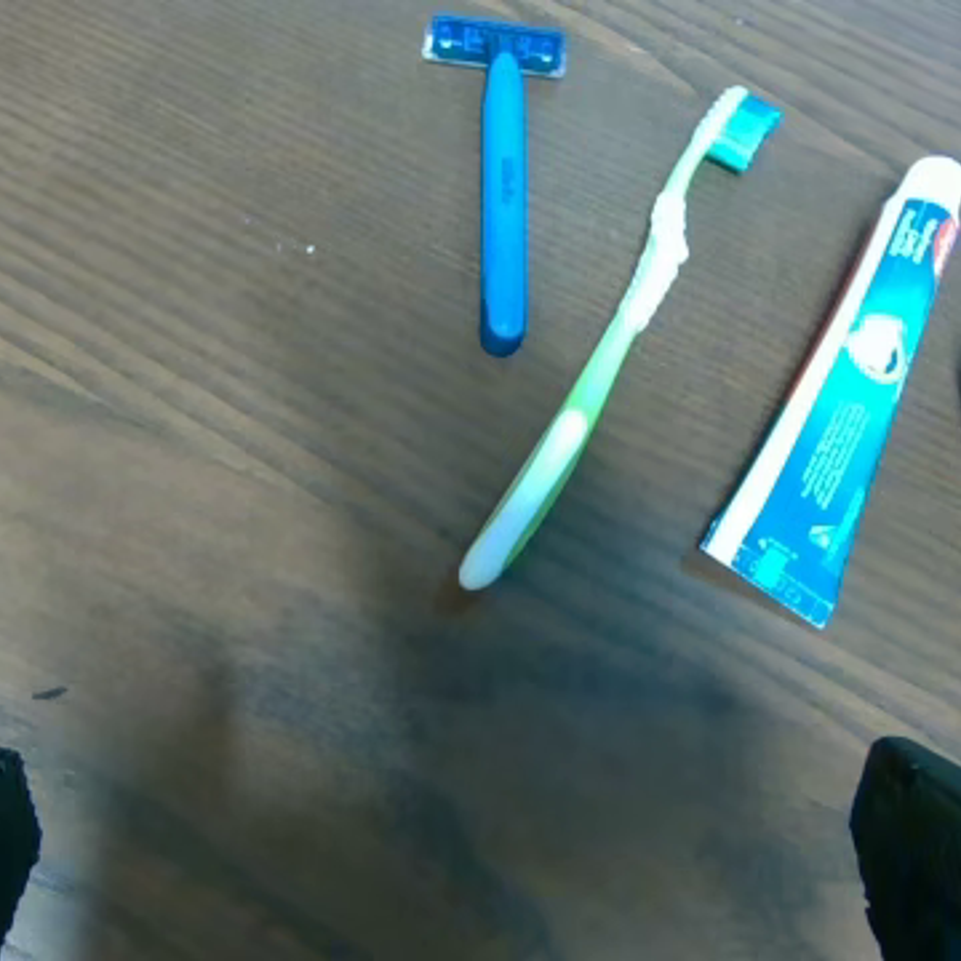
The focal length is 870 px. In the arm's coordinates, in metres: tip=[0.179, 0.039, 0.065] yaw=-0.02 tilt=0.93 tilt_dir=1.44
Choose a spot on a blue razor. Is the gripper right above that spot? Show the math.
Blue razor: pixel (508, 49)
Where the gripper would land: (352, 842)
Gap right in the picture ≈ 0.035 m
Gap up in the picture ≈ 0.218 m
Picture right, in the arm's axes = (cos(yaw), sin(yaw)) = (cos(-0.02), sin(-0.02)) = (1.000, -0.020)
Picture up, in the arm's axes = (-sin(yaw), cos(yaw)) = (0.020, 1.000)
Move = gap right * picture right + gap up * picture up = 0.035 * (1.000, -0.020) + 0.218 * (0.020, 1.000) = (0.039, 0.217) m
Goal = tip + move = (0.179, 0.039) + (0.039, 0.217) = (0.218, 0.256) m
Length of the move = sqrt(0.039^2 + 0.217^2) = 0.220 m
Lined up (within 0.02 m)? 0.220 >= 0.02, so no
